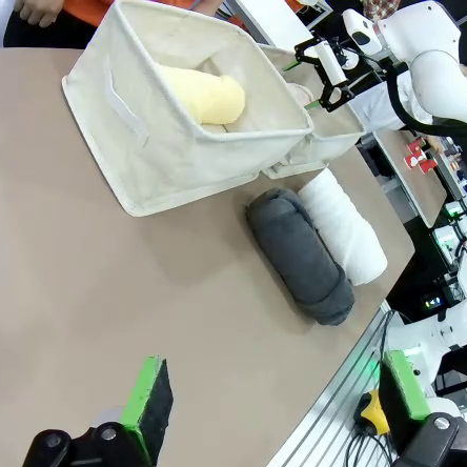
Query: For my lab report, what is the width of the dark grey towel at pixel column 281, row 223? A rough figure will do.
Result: about 3 inches
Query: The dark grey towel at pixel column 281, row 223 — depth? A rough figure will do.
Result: about 20 inches
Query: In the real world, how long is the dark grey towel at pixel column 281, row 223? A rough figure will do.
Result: about 8 inches
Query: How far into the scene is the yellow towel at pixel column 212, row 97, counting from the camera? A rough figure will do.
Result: about 20 inches
